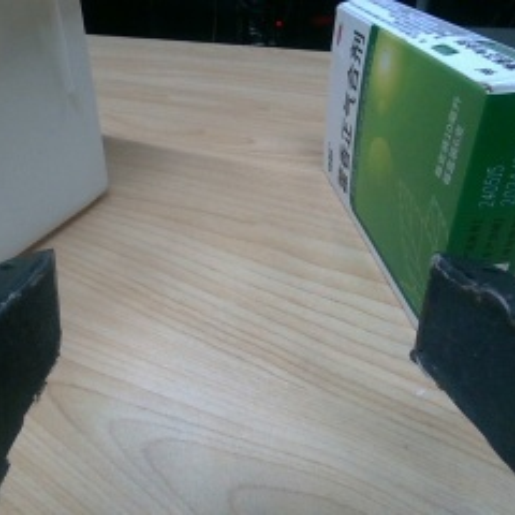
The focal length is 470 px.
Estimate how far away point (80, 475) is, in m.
0.142
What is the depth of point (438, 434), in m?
0.144
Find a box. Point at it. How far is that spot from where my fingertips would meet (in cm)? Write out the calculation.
Where the fingertips would meet: pixel (229, 284), depth ≈ 11.2 cm
Box: pixel (455, 112), depth ≈ 13.6 cm
Forward = object depth - fingertip depth = 13.6 - 11.2 = 2.4 cm
Right of the fingertips ≈ 6.8 cm
Down from the fingertips ≈ -4.9 cm
Total distance = sqrt(forward^2 + right^2 + down^2) = sqrt(2.4^2 + 6.8^2 + (-4.9)^2) = 8.7 cm
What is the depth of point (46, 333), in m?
0.089
